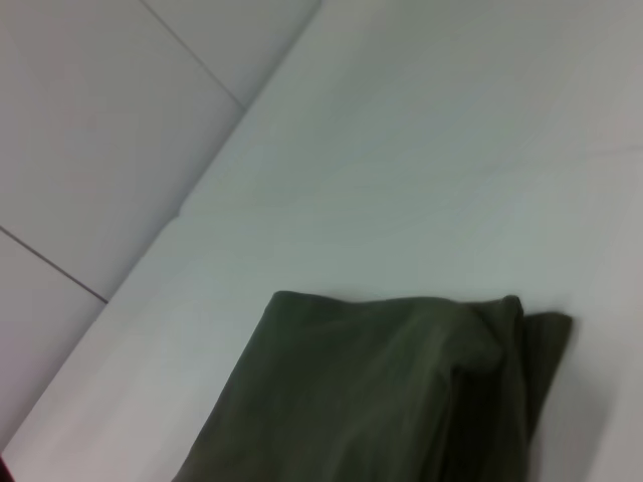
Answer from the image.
How far away does the point at <408, 163> sit from the point where this was shot, in cm? Digits only.
Answer: 56.9
Distance of the point at <552, 442> from the lens, in cm? Digits only.
Answer: 30.3
If you measured straight from the point at <262, 28> to the point at <552, 442> with a ruler, what would you get, in cm? Digits only.
Answer: 91.2
